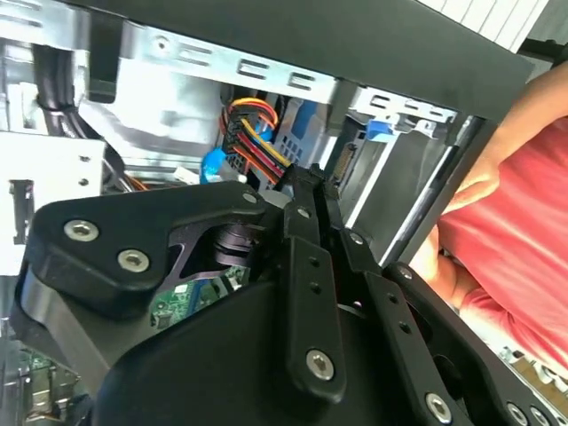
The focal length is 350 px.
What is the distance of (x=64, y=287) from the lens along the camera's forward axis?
0.065 m

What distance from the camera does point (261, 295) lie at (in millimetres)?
82

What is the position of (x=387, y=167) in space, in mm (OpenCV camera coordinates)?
(84, -35, 280)

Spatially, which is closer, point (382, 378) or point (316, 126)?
point (382, 378)

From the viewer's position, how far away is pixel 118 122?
0.279 meters

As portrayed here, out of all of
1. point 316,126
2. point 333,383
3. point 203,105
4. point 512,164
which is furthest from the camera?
point 512,164

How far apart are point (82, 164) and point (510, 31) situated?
0.520m

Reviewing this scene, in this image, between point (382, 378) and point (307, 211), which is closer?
point (382, 378)

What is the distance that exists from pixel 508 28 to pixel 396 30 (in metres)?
0.401

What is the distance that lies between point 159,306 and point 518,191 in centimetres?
65.1

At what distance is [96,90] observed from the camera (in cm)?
10.7

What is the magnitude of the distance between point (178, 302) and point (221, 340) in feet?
1.218

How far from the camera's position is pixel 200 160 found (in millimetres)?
335

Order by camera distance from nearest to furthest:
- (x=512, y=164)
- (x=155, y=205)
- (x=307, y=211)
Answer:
(x=155, y=205), (x=307, y=211), (x=512, y=164)

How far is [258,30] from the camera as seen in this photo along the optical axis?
0.389 ft

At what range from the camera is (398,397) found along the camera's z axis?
0.221 feet

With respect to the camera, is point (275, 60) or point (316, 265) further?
point (275, 60)

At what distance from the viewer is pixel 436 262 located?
626mm

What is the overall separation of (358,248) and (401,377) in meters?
0.056

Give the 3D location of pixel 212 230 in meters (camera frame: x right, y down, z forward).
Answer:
(-0.021, 0.006, 0.107)

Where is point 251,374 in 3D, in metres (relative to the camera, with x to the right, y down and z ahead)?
(-0.006, 0.030, 0.063)

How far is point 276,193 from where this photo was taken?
13.3 centimetres

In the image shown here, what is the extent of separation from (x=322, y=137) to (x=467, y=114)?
0.270ft
